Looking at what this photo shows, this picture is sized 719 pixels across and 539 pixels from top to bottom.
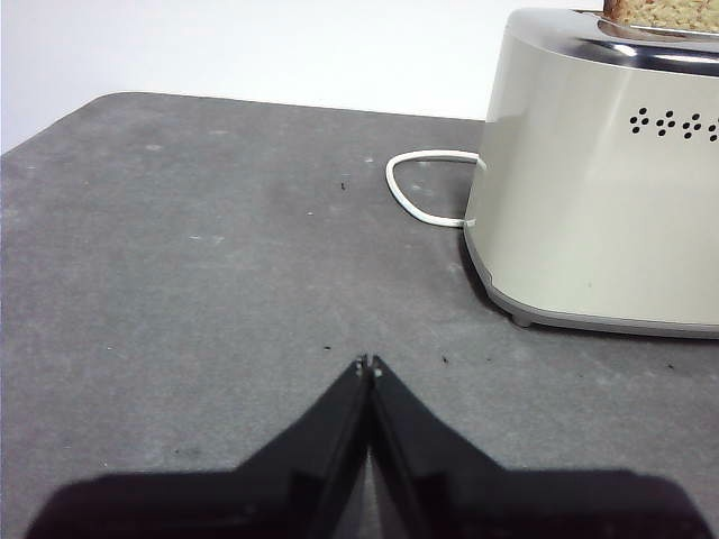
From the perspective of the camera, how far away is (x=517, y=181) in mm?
311

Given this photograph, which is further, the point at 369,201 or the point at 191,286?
the point at 369,201

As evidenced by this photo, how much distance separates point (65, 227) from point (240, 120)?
32.2 centimetres

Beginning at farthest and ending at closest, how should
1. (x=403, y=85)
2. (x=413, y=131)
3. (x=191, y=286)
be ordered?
(x=403, y=85)
(x=413, y=131)
(x=191, y=286)

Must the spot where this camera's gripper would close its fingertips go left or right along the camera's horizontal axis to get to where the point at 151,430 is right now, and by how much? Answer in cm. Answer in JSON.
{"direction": "left", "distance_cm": 10.9}

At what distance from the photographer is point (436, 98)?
30.15 inches

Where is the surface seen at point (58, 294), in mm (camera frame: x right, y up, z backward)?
(-207, -16, -344)

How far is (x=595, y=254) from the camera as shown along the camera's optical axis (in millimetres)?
304

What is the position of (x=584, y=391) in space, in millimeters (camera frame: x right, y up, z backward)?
(130, -73, -307)

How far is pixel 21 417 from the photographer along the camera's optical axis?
26.0cm

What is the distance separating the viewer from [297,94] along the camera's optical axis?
29.66 inches

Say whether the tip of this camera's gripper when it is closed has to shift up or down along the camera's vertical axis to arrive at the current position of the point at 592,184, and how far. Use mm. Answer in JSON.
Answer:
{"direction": "up", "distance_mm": 74}

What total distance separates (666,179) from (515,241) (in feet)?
0.29

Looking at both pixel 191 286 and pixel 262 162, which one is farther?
pixel 262 162

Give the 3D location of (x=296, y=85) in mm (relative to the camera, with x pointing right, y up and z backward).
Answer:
(-105, 270, -747)

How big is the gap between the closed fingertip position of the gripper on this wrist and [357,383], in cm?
2.1

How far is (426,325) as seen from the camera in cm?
34.7

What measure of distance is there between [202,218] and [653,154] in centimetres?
34.4

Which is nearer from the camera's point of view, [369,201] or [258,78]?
[369,201]

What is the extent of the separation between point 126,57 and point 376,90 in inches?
13.96

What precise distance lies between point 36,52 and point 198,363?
2.132 feet

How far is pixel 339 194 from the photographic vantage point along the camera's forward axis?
20.15 inches

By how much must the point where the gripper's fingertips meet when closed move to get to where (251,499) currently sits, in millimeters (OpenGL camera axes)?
(-12, 3, 79)

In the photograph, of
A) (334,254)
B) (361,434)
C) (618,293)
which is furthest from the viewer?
(334,254)

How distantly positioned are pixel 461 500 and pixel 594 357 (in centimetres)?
31.4

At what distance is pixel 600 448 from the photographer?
10.73 inches

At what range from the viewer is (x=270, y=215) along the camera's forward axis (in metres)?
0.46
